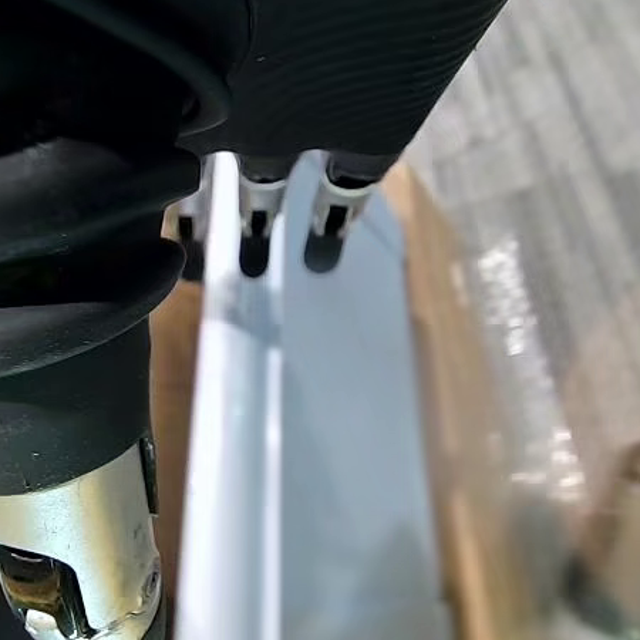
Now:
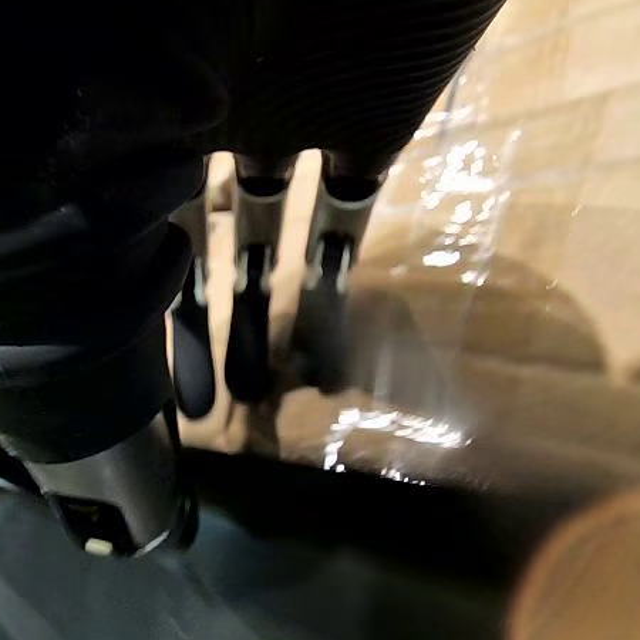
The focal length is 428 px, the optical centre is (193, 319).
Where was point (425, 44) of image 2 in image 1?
on the gripper
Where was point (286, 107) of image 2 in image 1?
on the gripper
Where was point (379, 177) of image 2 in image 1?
on the gripper
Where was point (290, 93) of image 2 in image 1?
on the gripper
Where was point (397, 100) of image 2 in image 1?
on the gripper
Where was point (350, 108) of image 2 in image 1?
on the gripper
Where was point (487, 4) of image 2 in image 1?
on the gripper
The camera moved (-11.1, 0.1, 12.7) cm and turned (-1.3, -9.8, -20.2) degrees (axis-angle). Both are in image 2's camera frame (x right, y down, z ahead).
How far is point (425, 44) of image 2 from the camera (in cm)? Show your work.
Same point in image 1: it moves with the camera, so can't triangulate
Depth: about 6.5 cm
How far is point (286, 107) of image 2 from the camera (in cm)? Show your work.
Same point in image 1: it moves with the camera, so can't triangulate
Depth: about 8.0 cm
